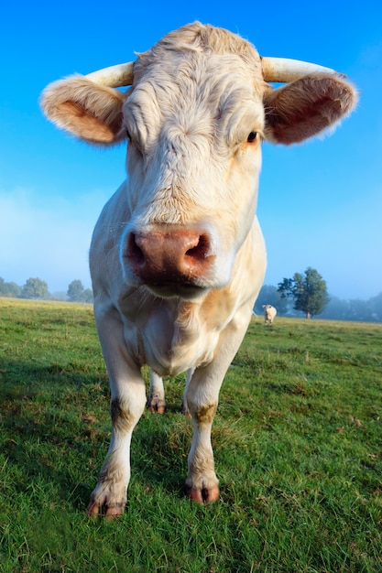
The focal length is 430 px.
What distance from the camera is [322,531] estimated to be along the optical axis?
254 centimetres

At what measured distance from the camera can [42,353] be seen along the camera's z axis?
7441 millimetres

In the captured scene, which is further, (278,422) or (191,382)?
(278,422)

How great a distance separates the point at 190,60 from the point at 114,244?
129 cm

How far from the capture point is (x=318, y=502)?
9.36ft

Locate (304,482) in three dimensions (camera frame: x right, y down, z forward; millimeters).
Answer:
(813, 1406, 3072)

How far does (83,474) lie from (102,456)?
0.30 metres

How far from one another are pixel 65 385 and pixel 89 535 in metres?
3.08

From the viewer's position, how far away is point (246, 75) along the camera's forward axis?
8.57ft

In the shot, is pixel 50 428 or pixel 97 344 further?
pixel 97 344

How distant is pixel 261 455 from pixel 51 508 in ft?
5.54

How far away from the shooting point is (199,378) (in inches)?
135

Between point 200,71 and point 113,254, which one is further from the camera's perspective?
point 113,254

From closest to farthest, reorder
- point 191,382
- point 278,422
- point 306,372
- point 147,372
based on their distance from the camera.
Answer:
1. point 191,382
2. point 278,422
3. point 147,372
4. point 306,372

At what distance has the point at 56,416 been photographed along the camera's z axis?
3953 mm

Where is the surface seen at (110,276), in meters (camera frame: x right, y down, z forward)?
(-0.57, -0.07, 3.03)

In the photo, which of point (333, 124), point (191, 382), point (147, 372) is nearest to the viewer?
point (333, 124)

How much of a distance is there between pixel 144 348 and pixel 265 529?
1.32 meters

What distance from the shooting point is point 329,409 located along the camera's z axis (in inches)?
205

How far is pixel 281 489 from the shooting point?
297 centimetres

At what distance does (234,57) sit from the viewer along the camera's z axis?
8.77ft

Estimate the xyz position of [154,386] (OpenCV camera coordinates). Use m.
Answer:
(-0.40, 1.10, 4.71)

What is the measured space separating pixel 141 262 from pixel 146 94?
1.04 metres
